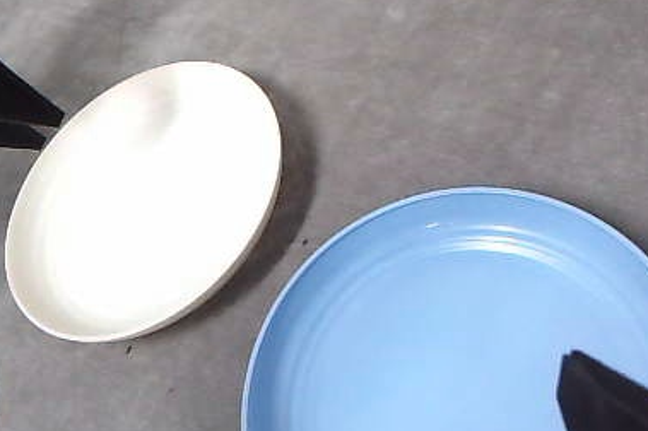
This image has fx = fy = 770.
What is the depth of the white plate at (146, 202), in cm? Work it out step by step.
Physical size ≈ 19.5 cm
Edges: (38, 324), (251, 81)
Apparent size = √((251 − 38)² + (324 − 81)²) = 323 px
Distance from the camera = focal length × physical size ÷ apparent size = 770 × 19.5 ÷ 323 = 46.5 cm
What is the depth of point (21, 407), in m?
0.463
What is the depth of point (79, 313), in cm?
46.0
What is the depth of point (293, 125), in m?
0.485
